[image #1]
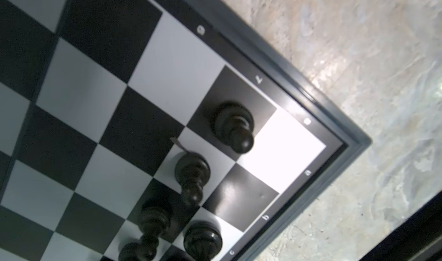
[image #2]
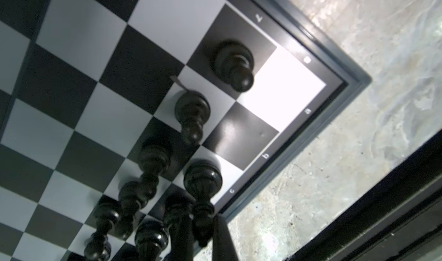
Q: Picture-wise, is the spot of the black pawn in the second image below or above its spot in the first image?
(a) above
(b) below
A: a
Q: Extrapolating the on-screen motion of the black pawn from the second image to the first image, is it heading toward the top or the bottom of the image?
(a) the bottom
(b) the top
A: a
